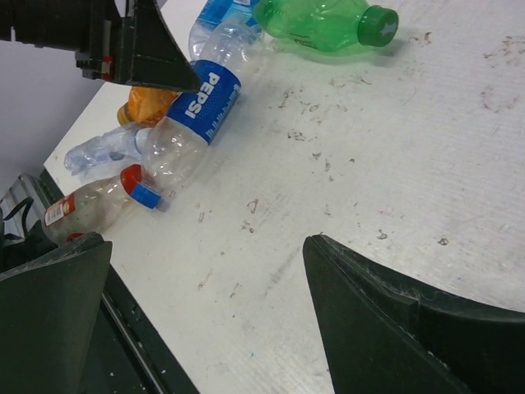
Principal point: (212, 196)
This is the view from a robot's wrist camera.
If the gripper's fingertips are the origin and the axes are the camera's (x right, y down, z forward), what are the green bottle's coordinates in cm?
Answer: (10.8, -17.8, 18.1)
